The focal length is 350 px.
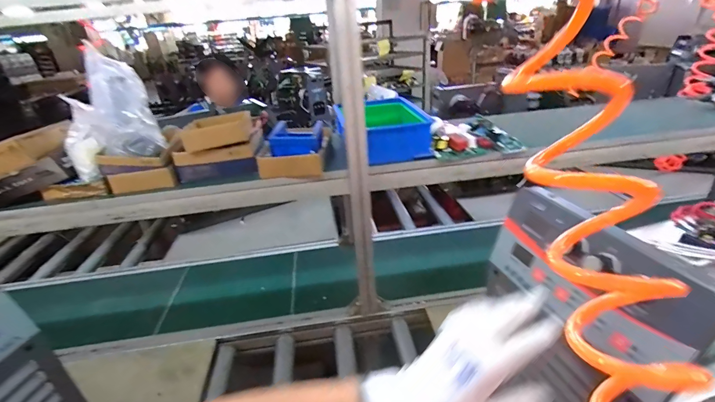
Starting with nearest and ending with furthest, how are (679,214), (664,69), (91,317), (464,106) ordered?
(679,214) → (91,317) → (464,106) → (664,69)

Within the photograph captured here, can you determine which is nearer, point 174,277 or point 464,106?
point 174,277

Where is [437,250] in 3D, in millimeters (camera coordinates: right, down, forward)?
(279, 174, 1227)

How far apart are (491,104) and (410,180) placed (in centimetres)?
94.9

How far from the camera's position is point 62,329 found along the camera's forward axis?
3.402 ft

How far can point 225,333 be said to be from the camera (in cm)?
92.3

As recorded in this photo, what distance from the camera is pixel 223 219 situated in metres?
1.467

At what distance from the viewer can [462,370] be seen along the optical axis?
0.311m

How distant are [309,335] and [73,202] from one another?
2.076ft

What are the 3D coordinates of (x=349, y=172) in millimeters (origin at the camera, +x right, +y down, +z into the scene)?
(-18, -62, 770)

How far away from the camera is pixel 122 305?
1099 mm

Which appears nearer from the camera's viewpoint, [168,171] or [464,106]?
[168,171]

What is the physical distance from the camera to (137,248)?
1481 mm

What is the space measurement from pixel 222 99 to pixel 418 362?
6.362 ft

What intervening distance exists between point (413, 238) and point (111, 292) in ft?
3.348

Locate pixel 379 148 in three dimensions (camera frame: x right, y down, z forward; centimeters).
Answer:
(4.7, -11.3, 75.4)

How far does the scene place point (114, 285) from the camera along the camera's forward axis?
1.163 m

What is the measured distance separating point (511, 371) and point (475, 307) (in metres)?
0.068

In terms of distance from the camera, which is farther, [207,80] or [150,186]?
[207,80]

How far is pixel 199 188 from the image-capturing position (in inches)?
30.62

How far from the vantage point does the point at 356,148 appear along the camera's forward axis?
732mm

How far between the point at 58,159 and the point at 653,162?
194.5 cm

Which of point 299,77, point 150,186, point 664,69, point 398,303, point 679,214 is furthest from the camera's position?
point 299,77
